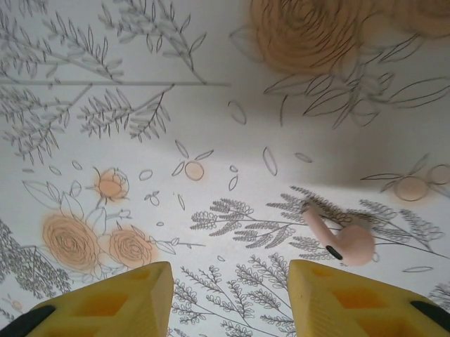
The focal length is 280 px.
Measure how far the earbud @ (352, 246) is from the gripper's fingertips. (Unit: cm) 6 cm
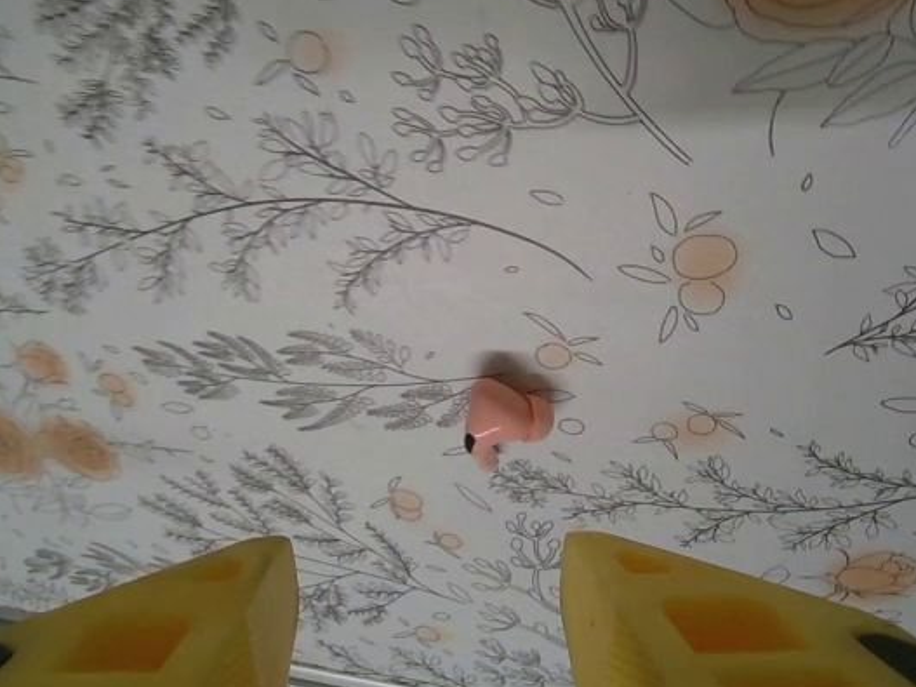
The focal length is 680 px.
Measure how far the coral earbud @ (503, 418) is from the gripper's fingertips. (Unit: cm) 7 cm
